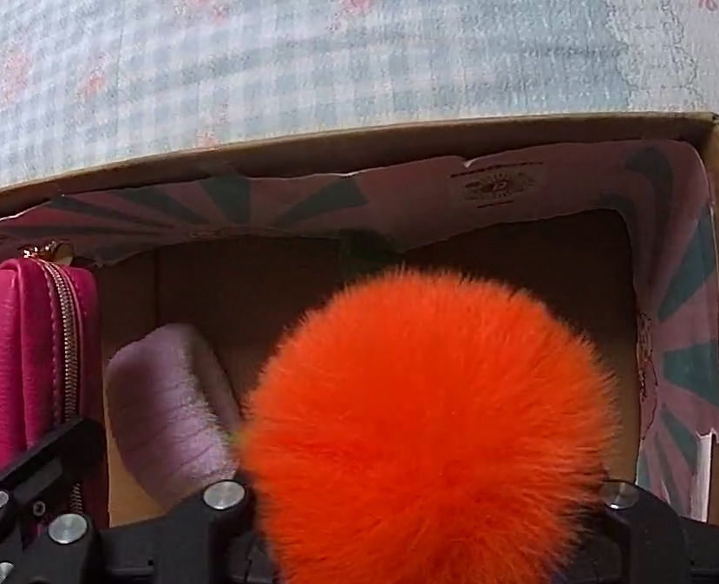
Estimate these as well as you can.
Q: Tell me the distance from the viewpoint to the orange pompom @ (x=427, y=466).
A. 124 millimeters
B. 44 millimeters
C. 74 millimeters
D. 209 millimeters
A: C
Q: I want to know how far the surface at (x=101, y=205) is from the camera.
A. 174 millimeters
B. 267 millimeters
A: A
Q: Next: the surface at (x=454, y=515) or the surface at (x=83, y=418), which is closer to the camera?
A. the surface at (x=83, y=418)
B. the surface at (x=454, y=515)
A: B
Q: Tell me how far into the scene the surface at (x=521, y=122) sits, measured from the camera.
A. 84 millimeters
B. 119 millimeters
A: B
Q: Distance from camera: which is greater, the surface at (x=406, y=93) or the surface at (x=475, y=403)?
A. the surface at (x=406, y=93)
B. the surface at (x=475, y=403)
A: A
Q: Along the viewing direction, how far away is the surface at (x=516, y=483)?
A. 25 millimeters
B. 43 millimeters
C. 122 millimeters
D. 72 millimeters
A: D
Q: So how far is the surface at (x=521, y=122) from the orange pompom @ (x=427, y=466)?
A. 85 millimeters
B. 54 millimeters
A: A
